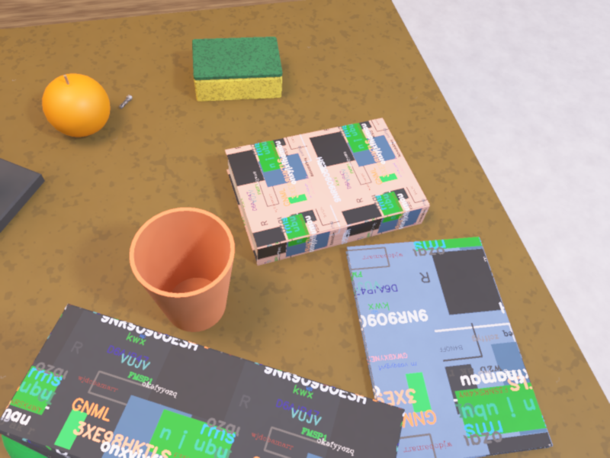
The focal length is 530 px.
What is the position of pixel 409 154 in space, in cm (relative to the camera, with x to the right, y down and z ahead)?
(11.5, -8.1, 58.0)

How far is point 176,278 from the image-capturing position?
466mm

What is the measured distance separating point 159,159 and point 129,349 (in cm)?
34.2

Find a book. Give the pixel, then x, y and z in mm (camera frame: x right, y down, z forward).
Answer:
[444, 349], at (119, 103, 453)

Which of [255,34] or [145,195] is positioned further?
[255,34]

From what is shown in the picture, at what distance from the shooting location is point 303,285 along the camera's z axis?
0.49 m

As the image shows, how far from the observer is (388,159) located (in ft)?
1.75

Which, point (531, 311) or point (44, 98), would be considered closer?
point (531, 311)

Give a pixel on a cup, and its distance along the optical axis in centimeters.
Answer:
[185, 266], 46.1 centimeters

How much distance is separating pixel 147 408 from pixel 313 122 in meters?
0.42

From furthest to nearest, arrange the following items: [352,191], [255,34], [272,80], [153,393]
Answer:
[255,34] → [272,80] → [352,191] → [153,393]

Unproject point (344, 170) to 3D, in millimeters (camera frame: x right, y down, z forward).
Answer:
(38, -57, 520)

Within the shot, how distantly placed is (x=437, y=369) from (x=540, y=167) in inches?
50.89

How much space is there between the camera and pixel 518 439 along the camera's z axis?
1.371 feet

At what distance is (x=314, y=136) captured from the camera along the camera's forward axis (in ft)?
1.78

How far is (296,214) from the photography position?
48.8cm

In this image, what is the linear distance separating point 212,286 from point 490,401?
0.24 metres

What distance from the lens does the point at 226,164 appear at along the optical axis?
0.55 meters

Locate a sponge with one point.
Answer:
(236, 68)

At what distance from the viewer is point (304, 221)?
48.5 centimetres
